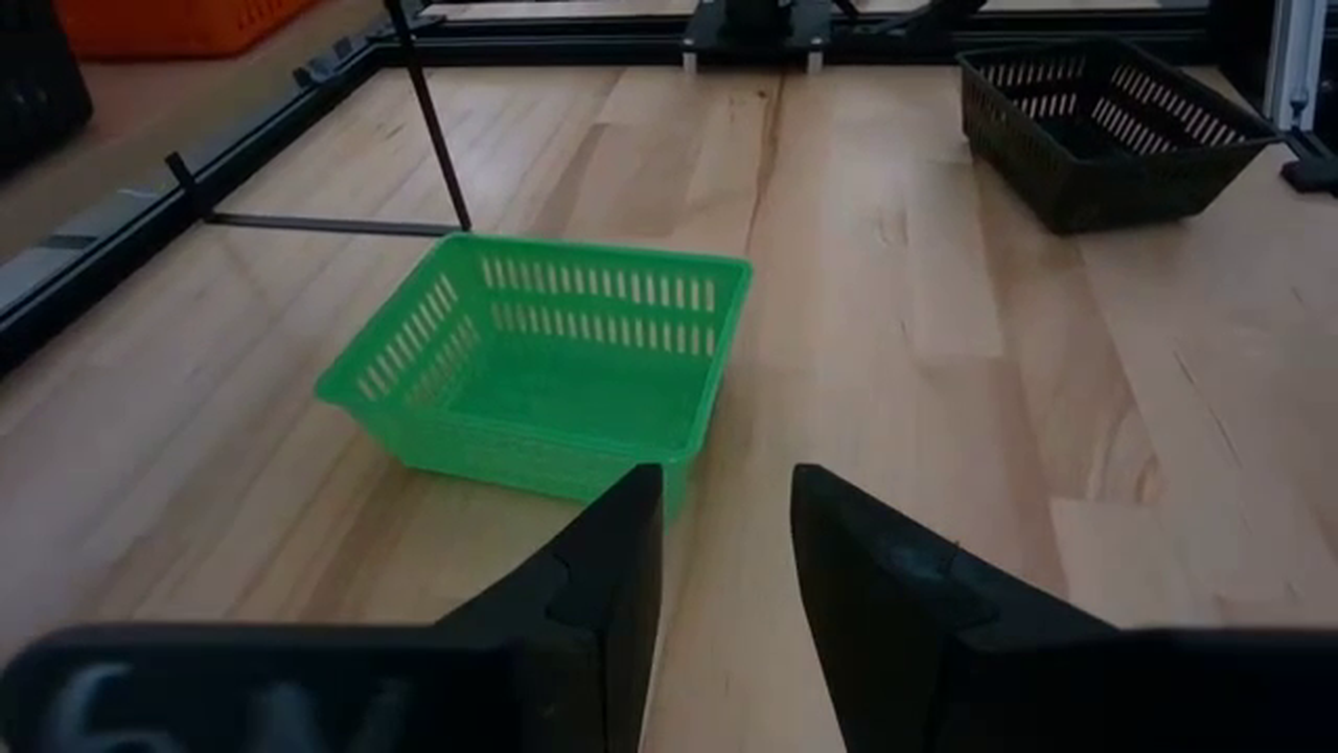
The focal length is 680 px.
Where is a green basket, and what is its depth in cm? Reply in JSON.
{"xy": [527, 373], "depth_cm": 34.7}
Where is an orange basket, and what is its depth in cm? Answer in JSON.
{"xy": [216, 32], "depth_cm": 25.4}
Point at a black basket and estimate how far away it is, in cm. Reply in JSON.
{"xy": [1117, 124], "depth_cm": 46.1}
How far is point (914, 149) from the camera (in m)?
0.480
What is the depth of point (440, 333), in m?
0.328
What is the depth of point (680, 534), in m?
0.274
